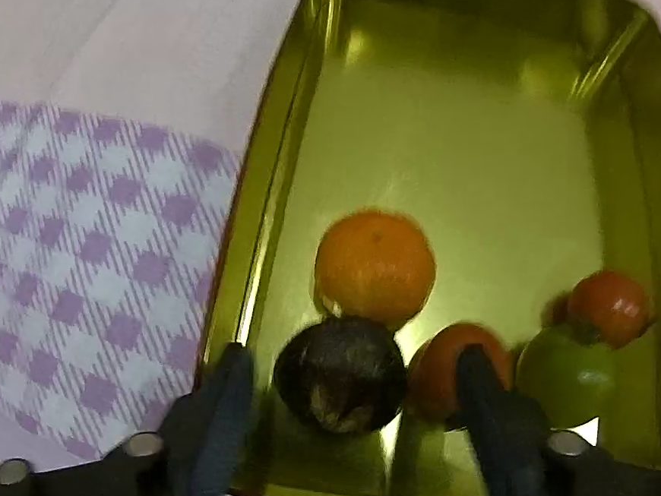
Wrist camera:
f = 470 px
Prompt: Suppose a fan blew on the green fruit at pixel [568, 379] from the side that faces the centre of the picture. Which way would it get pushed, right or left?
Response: right

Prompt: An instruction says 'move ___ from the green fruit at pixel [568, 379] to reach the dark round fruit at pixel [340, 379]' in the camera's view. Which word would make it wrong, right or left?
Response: right

